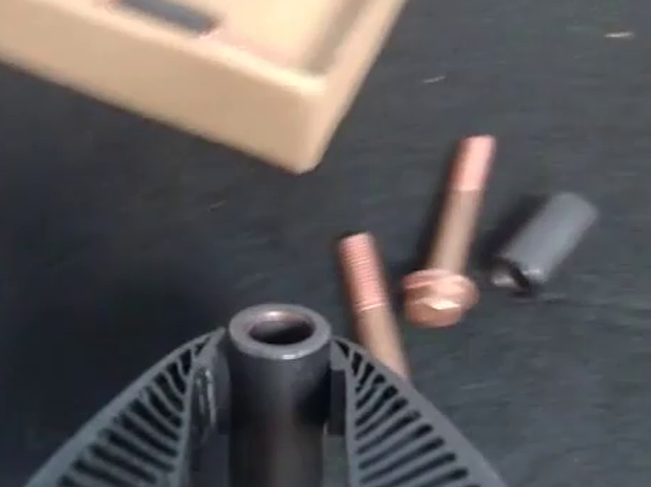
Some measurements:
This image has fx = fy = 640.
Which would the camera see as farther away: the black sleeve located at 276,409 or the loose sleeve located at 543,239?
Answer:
Of the black sleeve located at 276,409 and the loose sleeve located at 543,239, the more distant from the viewpoint is the loose sleeve.
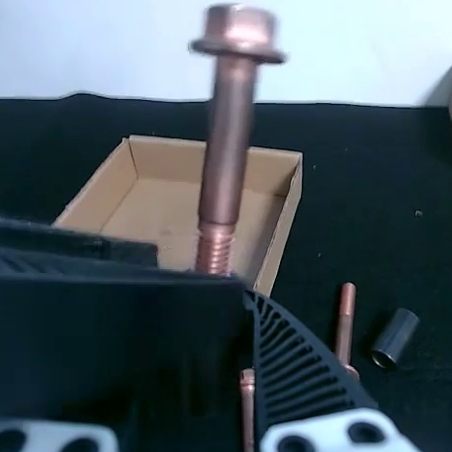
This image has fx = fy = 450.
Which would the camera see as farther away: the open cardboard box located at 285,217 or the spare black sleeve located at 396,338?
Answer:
Of the open cardboard box located at 285,217 and the spare black sleeve located at 396,338, the more distant from the viewpoint is the open cardboard box.
